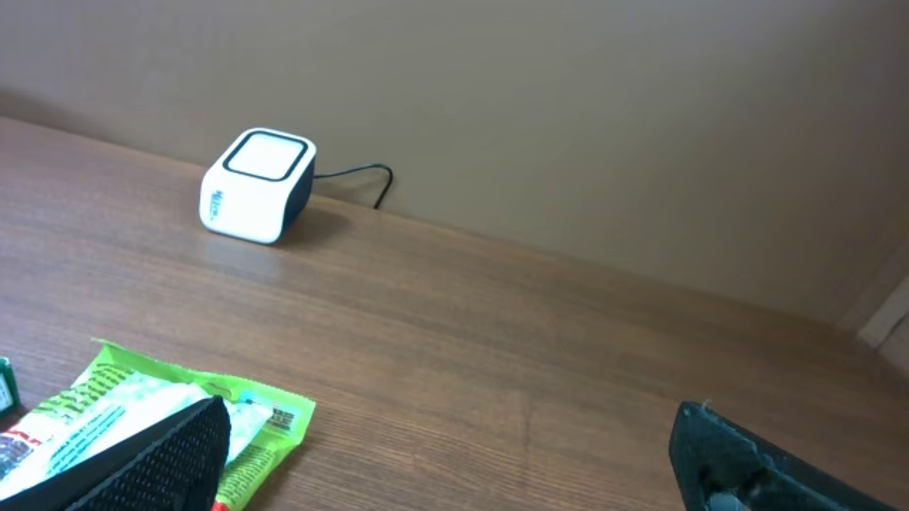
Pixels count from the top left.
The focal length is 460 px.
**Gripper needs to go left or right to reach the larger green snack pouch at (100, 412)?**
left

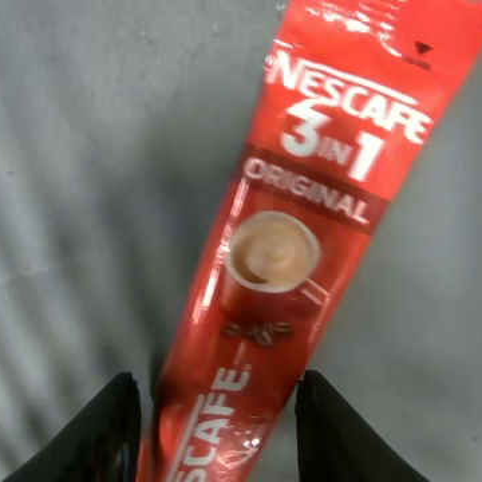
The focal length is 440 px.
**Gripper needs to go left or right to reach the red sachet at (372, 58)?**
right

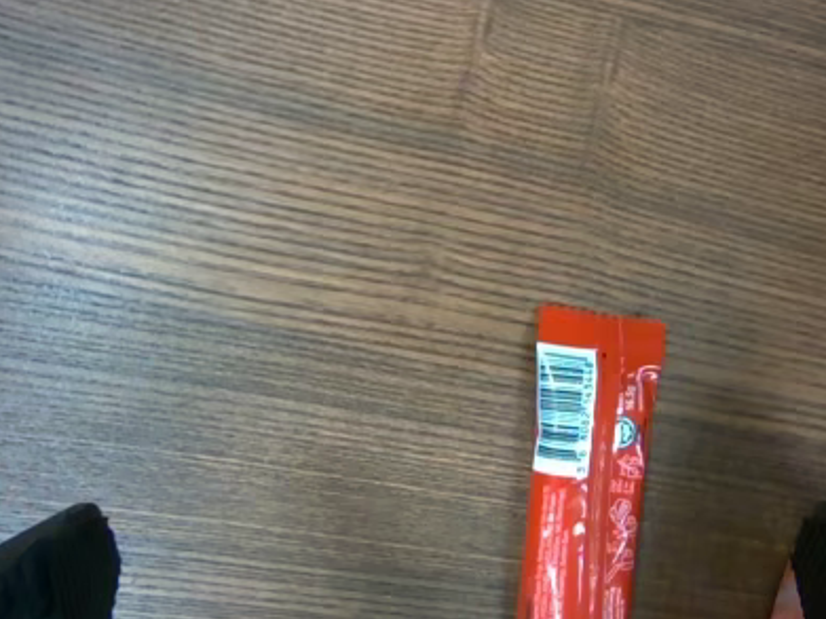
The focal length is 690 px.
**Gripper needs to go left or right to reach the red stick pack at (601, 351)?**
right

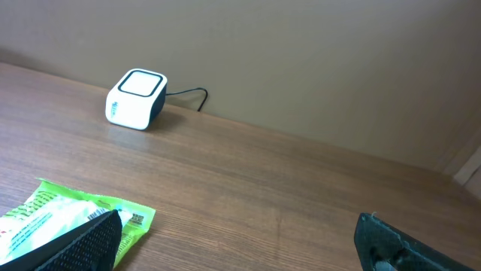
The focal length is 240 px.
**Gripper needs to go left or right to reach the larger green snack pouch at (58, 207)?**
left

